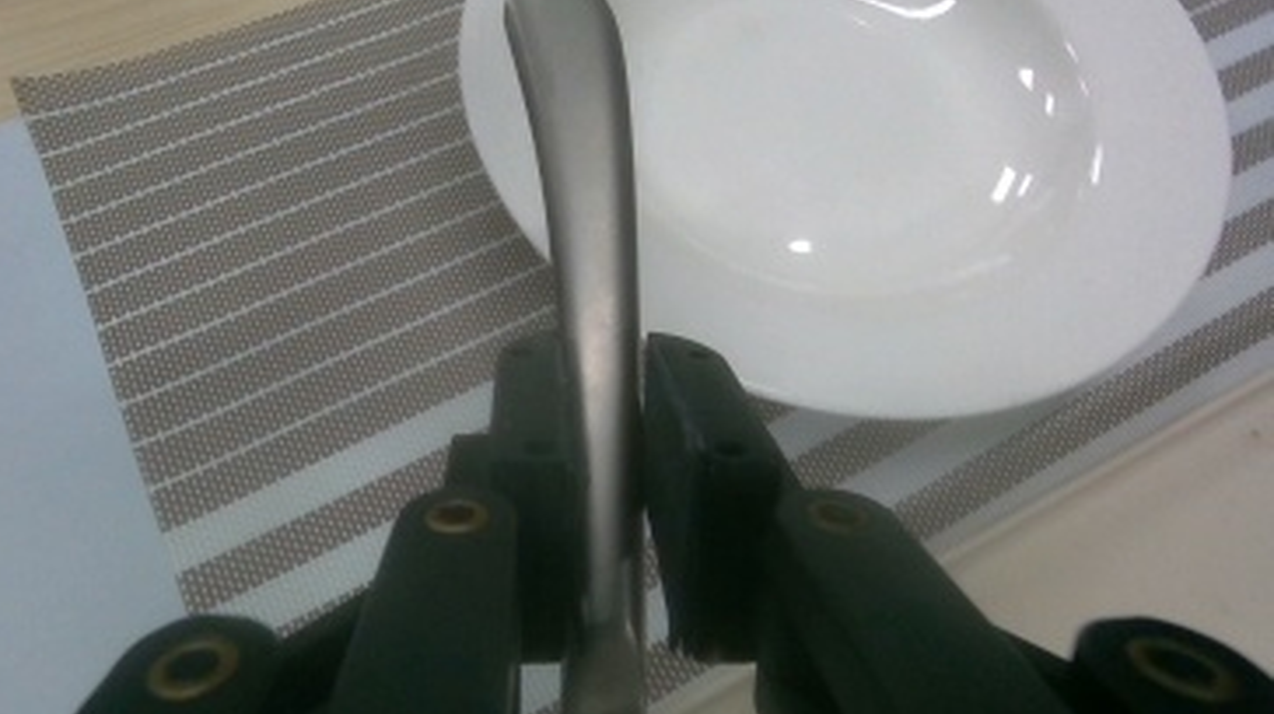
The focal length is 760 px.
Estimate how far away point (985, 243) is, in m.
0.213
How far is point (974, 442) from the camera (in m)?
0.205
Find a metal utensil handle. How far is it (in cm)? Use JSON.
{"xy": [561, 19], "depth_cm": 11.2}
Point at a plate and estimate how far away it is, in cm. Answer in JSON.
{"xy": [932, 124], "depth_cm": 23.6}
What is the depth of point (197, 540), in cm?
19.0
